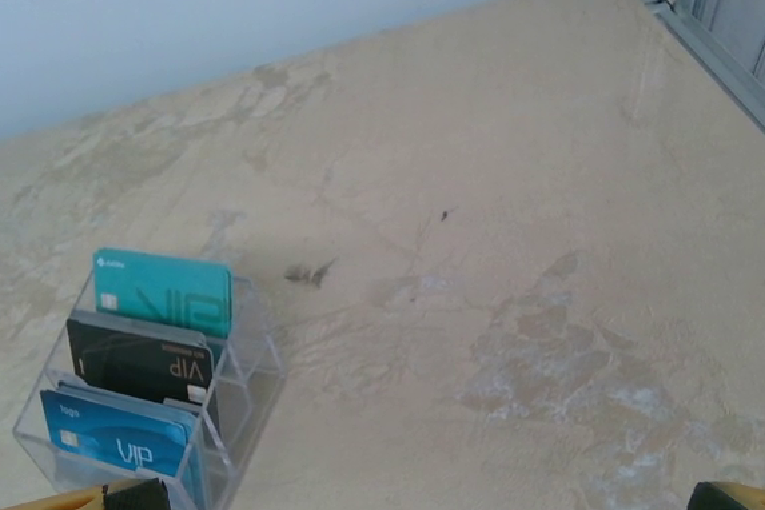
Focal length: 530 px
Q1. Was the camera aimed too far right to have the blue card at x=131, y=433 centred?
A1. yes

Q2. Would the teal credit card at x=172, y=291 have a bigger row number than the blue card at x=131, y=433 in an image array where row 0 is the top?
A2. no

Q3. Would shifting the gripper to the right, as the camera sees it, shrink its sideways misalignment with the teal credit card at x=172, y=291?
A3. no

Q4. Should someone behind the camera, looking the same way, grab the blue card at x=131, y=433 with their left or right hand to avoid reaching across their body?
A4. left

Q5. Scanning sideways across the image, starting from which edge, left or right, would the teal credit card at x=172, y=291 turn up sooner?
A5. left

